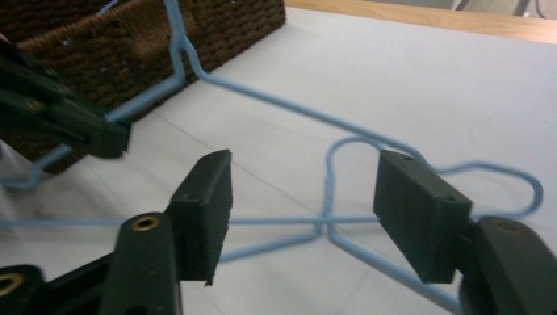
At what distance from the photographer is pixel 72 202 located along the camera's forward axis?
0.875ft

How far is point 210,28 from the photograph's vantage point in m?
0.353

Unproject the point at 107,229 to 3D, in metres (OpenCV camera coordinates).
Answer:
(-0.143, 0.060, 0.239)

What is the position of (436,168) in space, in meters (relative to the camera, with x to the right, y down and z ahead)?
(0.123, 0.008, 0.219)

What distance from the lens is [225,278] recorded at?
0.192 metres

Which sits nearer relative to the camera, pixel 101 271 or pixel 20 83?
pixel 101 271

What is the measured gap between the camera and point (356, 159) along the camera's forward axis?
239mm

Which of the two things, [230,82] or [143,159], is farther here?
[230,82]

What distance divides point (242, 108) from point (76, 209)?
0.186 m

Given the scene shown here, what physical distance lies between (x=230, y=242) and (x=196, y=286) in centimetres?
3.7

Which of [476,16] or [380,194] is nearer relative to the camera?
[380,194]

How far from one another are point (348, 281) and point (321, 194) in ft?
0.221

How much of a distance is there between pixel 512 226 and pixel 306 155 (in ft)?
0.617

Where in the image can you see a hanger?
(329, 197)

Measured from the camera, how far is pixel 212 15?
13.54 inches

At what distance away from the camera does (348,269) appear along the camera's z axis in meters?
0.182

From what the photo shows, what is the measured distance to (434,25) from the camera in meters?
0.392

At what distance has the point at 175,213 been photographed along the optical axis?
7.2 centimetres
